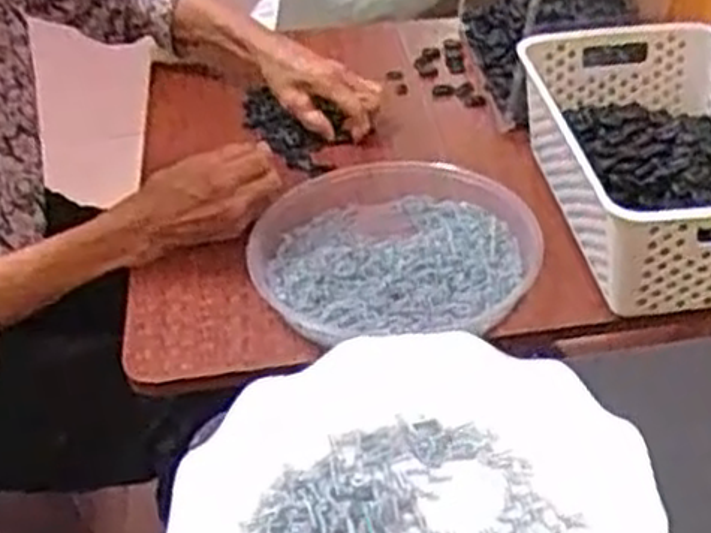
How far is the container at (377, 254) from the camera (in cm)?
92.9
